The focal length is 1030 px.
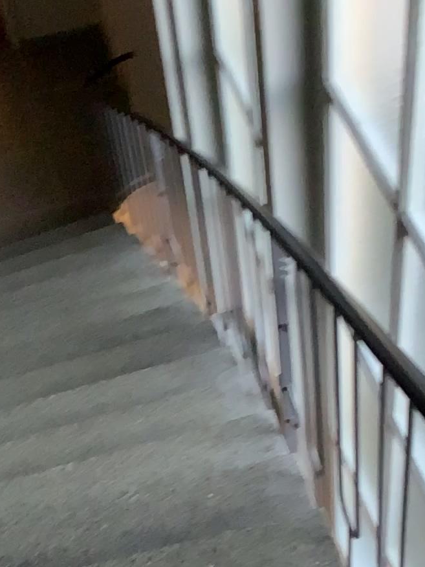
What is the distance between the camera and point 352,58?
10.1 ft

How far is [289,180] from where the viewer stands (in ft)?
12.0

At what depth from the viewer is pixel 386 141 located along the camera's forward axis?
2.94 m

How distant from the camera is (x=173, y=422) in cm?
357

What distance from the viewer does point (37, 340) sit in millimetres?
4679

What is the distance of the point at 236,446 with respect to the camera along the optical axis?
330 centimetres

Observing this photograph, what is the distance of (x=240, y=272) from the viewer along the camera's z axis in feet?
12.9

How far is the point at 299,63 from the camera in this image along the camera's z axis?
3.26 metres
